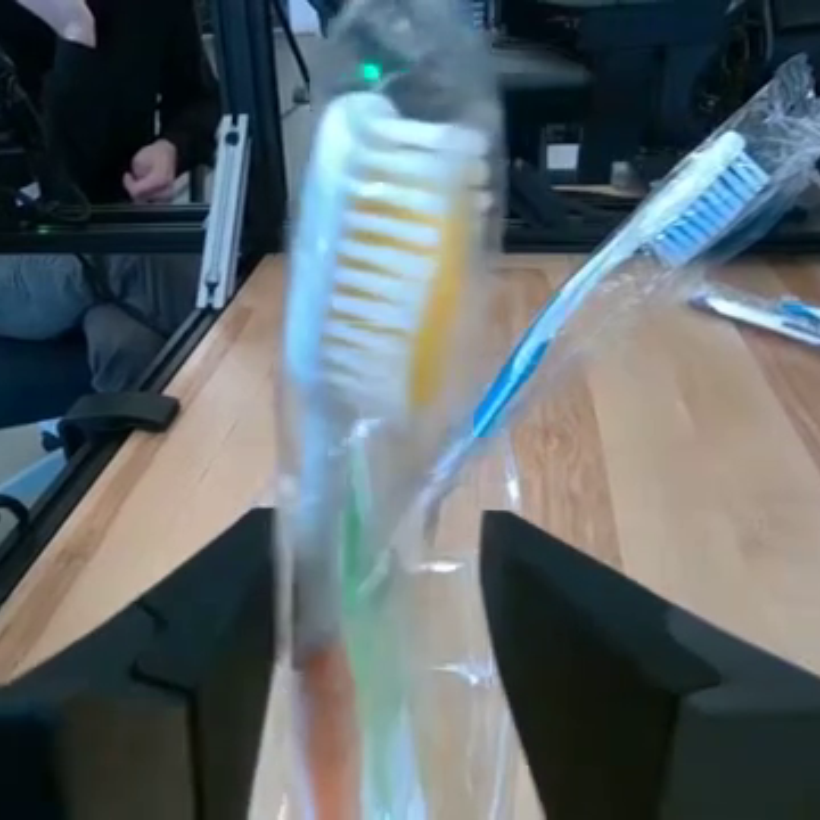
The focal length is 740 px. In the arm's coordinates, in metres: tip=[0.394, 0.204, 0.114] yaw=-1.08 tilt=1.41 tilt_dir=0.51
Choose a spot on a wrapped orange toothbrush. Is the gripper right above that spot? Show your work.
Wrapped orange toothbrush: at (367, 299)
Going straight down, the gripper lands at: (381, 537)
Offset right in the image: about 0.001 m
Offset up in the image: about 0.006 m
Image right, in the arm's axes = (cos(yaw), sin(yaw)) = (cos(-1.08), sin(-1.08)) = (0.471, -0.882)
Image up, in the arm's axes = (-sin(yaw), cos(yaw)) = (0.882, 0.471)
Move = offset right * image right + offset up * image up = 0.001 * (0.471, -0.882) + 0.006 * (0.882, 0.471) = (0.006, 0.002) m
Target = tip + move = (0.394, 0.204) + (0.006, 0.002) = (0.400, 0.206) m
Distance to move = sqrt(0.006^2 + 0.002^2) = 0.006 m
Lined up (within 0.02 m)? 0.006 < 0.02, so yes
